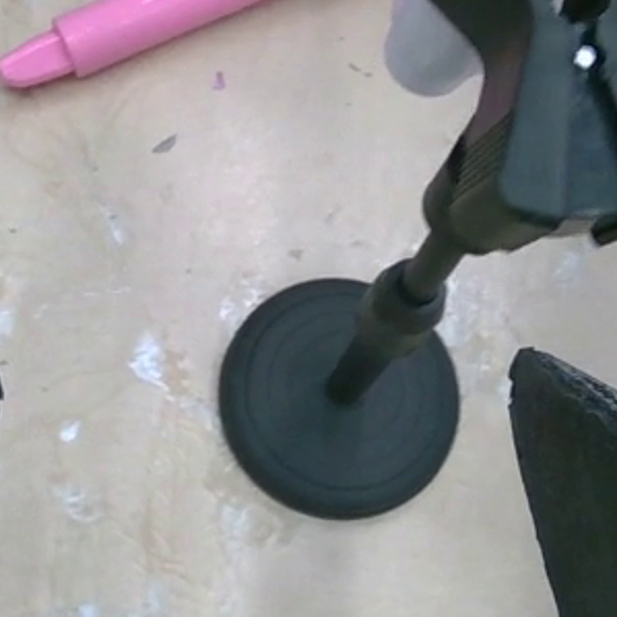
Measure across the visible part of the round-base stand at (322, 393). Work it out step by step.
Physical size ~ 10.8 cm
Edge pixels: (238, 331), (434, 475)
Size in pixels = sqrt((434 - 238)**2 + (475 - 331)**2) = 243 px
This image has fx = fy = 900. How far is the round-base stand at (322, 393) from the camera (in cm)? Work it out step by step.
Depth = focal length * physical size / size in pixels = 900 * 10.8 / 243 = 40.0 cm
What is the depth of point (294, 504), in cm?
38.9
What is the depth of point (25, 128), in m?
0.45
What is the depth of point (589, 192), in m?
0.16
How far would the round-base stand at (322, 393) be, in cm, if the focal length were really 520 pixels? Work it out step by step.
Depth = focal length * physical size / size in pixels = 520 * 10.8 / 243 = 23.1 cm
